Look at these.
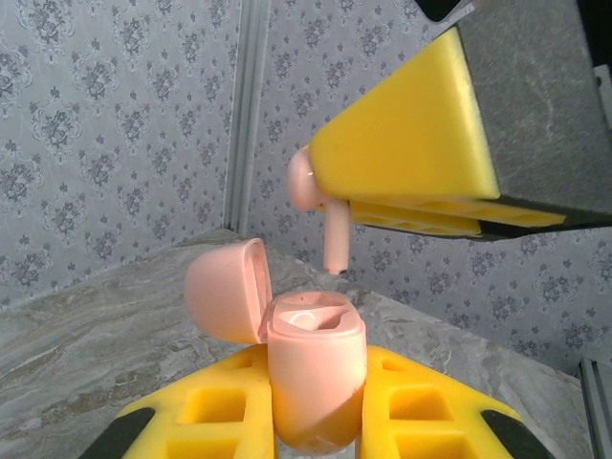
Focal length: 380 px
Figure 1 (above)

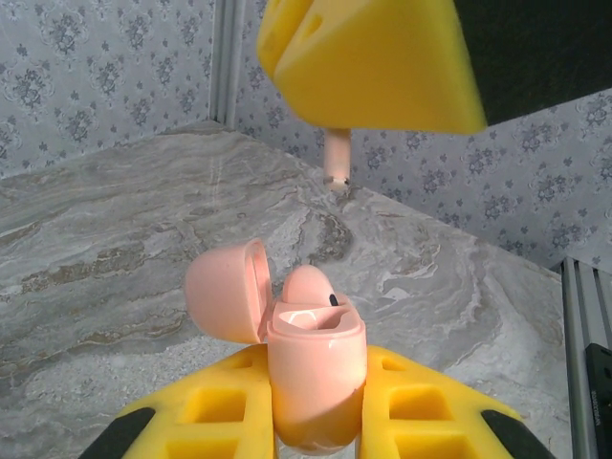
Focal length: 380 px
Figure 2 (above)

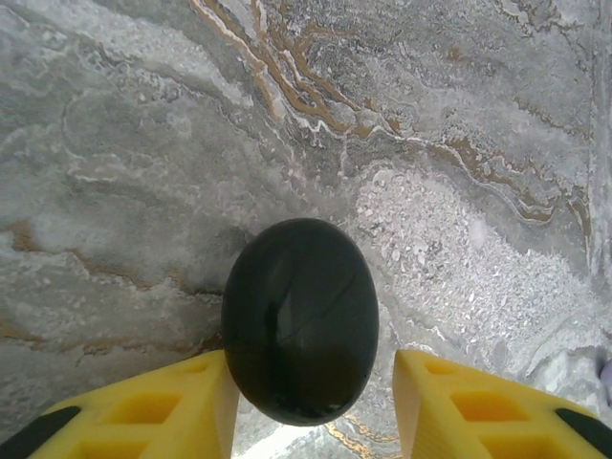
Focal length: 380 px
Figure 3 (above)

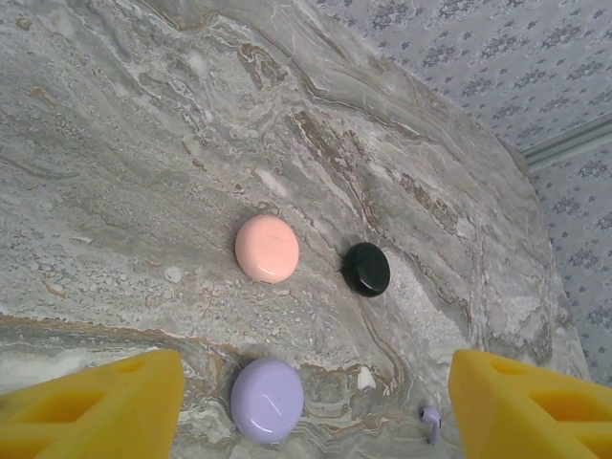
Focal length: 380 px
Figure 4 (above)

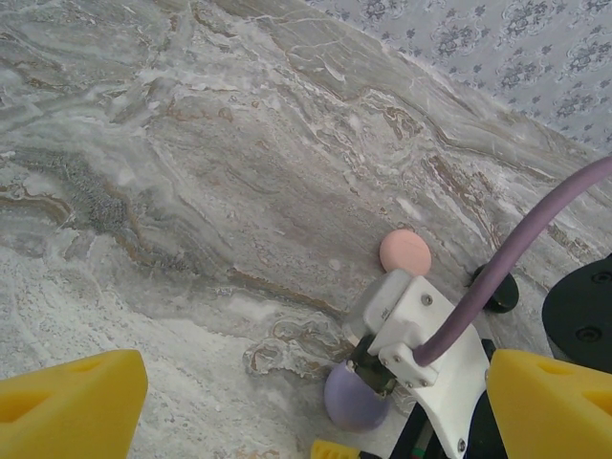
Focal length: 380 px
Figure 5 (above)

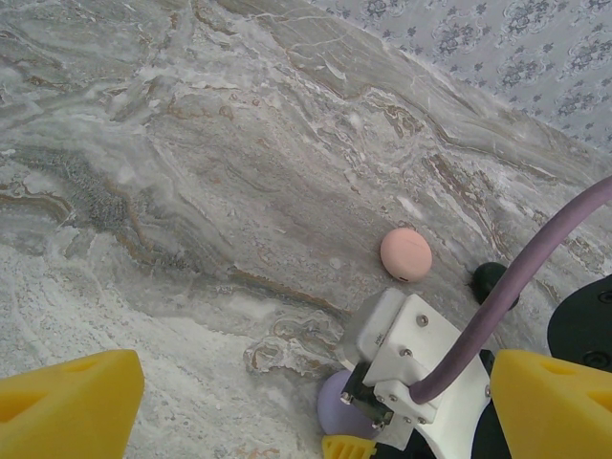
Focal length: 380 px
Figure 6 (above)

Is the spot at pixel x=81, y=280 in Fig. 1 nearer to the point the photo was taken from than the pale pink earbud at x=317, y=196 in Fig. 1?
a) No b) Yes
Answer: a) No
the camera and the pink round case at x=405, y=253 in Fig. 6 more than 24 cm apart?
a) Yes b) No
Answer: a) Yes
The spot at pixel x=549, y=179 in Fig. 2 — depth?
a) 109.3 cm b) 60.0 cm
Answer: b) 60.0 cm
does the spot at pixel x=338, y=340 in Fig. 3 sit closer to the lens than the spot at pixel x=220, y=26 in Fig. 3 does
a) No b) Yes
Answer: b) Yes
